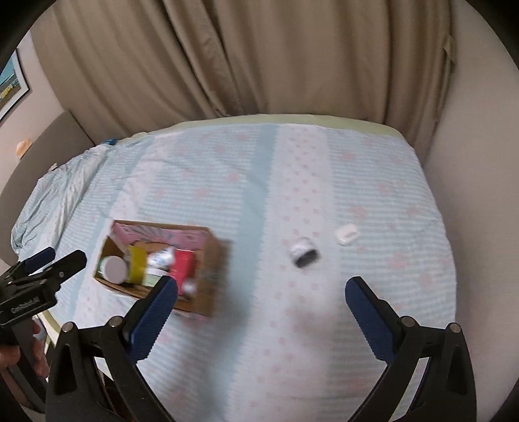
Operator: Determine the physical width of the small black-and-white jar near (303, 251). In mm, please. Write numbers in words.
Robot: Fifty-one millimetres
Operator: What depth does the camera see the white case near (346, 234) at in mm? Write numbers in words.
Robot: Three hundred eighty-four millimetres
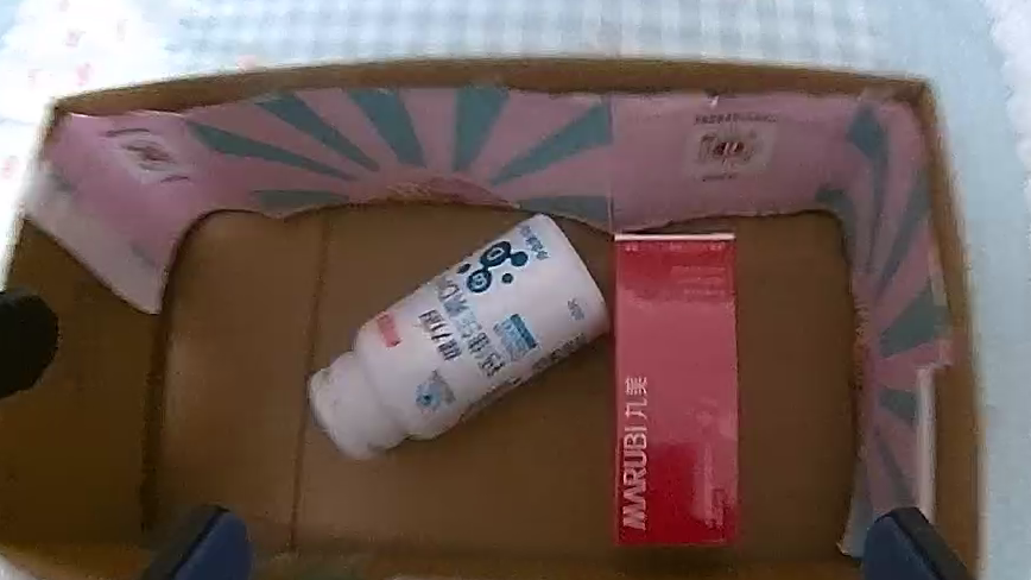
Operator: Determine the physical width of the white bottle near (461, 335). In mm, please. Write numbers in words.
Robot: Forty-two millimetres
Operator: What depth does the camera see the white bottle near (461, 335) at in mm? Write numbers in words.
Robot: Two hundred twenty millimetres
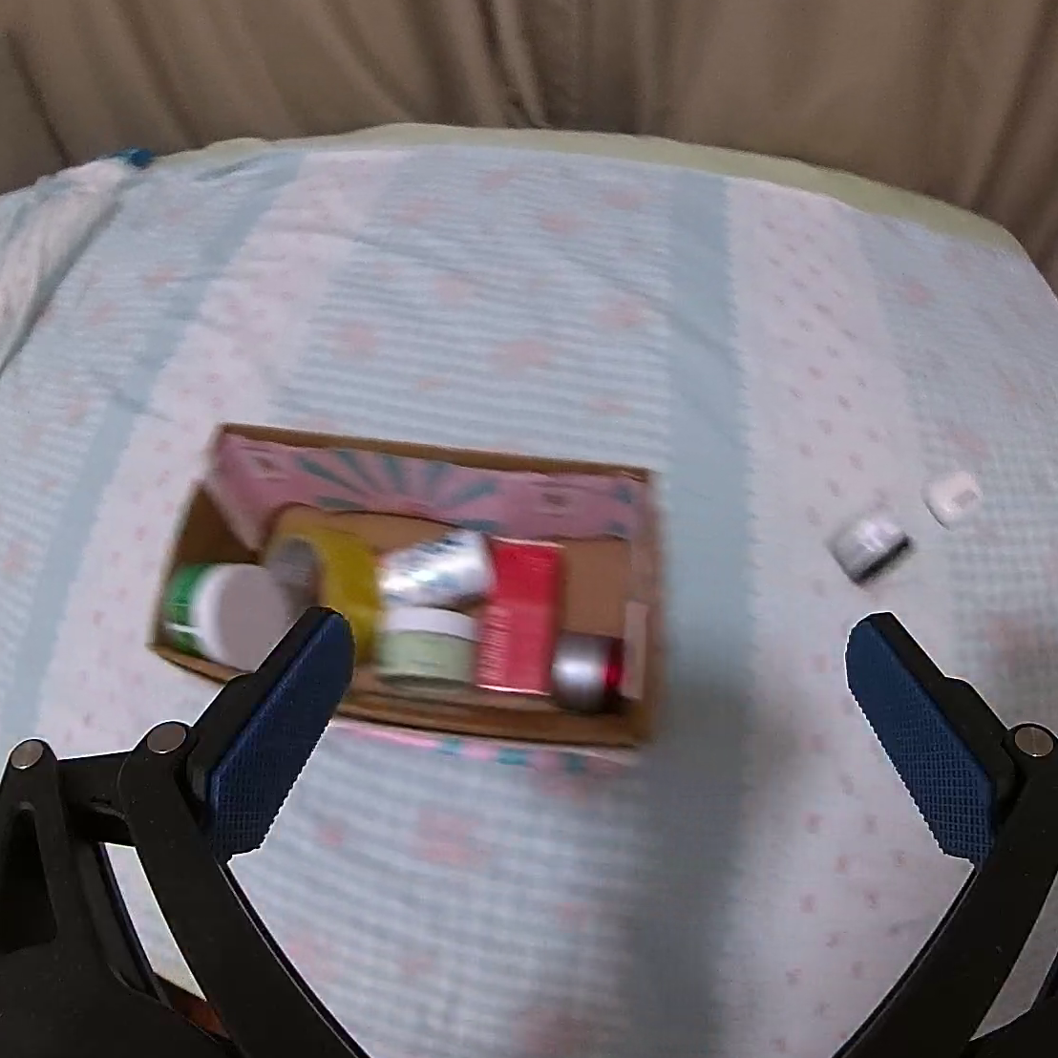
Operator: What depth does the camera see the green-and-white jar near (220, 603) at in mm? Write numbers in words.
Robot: Two hundred seventy-six millimetres
